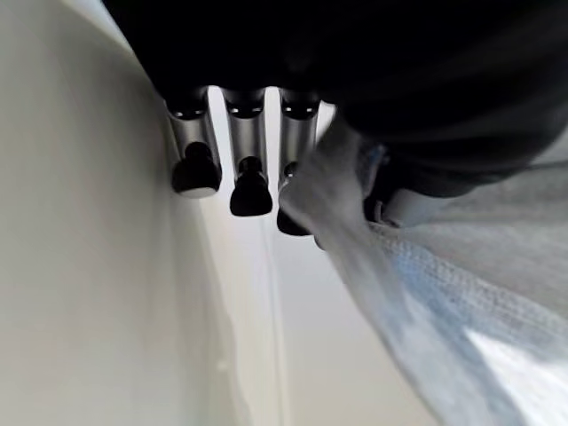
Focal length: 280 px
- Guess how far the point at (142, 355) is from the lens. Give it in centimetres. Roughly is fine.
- 10 centimetres
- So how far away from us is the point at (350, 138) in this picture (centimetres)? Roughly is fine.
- 8 centimetres
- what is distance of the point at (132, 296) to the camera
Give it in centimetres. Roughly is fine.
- 9 centimetres
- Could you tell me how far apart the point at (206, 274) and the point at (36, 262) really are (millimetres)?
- 80 millimetres
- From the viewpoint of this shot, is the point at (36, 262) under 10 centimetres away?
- yes
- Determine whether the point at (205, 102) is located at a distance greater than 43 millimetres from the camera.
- yes
